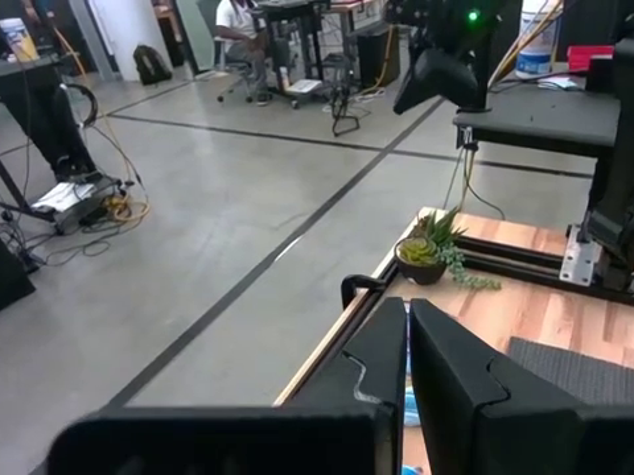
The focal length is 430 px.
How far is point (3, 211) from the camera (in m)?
2.890
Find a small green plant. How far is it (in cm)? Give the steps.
Position in the image: (418, 250)
Edge pixels: (398, 252), (436, 252)
Size in the image = 436 - 398 = 38 px
Physical size ~ 6.8 cm
Distance from the camera = focal length * physical size / size in the image = 430 * 6.8 / 38 = 76.9 cm
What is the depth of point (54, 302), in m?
2.223
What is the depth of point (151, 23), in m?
5.244
